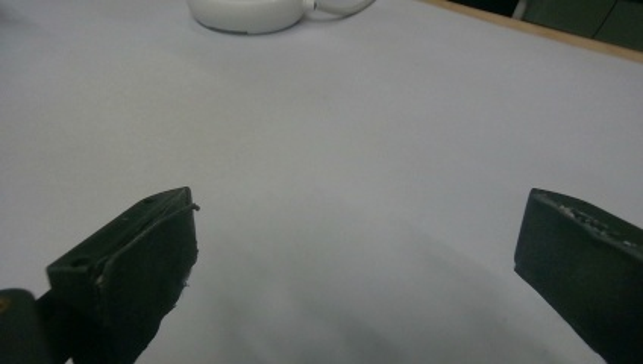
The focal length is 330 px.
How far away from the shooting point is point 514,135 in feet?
0.737

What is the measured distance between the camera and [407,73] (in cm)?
27.4

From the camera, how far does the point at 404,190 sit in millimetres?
184

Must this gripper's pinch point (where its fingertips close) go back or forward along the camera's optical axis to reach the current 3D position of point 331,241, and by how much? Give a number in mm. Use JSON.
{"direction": "forward", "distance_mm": 46}

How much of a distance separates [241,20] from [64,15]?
0.180 m

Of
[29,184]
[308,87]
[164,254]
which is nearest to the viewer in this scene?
[164,254]

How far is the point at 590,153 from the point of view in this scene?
216mm

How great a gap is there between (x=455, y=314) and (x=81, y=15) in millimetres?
405

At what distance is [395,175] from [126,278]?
6.09 inches

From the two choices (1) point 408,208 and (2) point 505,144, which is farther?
(2) point 505,144

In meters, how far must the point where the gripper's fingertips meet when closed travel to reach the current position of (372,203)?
0.066

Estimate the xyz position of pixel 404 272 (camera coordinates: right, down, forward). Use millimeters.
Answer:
(38, 41, 150)

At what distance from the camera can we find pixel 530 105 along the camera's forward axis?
252 mm

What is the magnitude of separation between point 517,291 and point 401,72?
19.4 centimetres

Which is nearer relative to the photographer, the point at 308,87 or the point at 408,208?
the point at 408,208

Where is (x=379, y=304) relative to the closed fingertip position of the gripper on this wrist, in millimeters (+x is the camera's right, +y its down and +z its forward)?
(16, 45, 26)

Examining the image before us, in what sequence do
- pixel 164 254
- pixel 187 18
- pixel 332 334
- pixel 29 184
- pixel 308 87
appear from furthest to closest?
pixel 187 18 > pixel 308 87 > pixel 29 184 > pixel 332 334 > pixel 164 254

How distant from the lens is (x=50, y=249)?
0.483 feet

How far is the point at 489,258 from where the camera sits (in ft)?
0.513

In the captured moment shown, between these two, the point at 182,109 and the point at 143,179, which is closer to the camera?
the point at 143,179

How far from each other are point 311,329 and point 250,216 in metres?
0.063

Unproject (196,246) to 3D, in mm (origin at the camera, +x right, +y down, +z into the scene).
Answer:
(-32, 16, 84)

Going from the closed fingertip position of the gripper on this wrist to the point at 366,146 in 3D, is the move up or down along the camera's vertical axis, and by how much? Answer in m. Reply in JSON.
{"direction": "up", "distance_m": 0.029}

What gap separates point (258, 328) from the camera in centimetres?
12.9

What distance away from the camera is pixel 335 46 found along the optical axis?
30.2cm

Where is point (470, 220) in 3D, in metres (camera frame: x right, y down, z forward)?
(0.078, 0.020, 0.172)

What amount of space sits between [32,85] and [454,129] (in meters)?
0.299
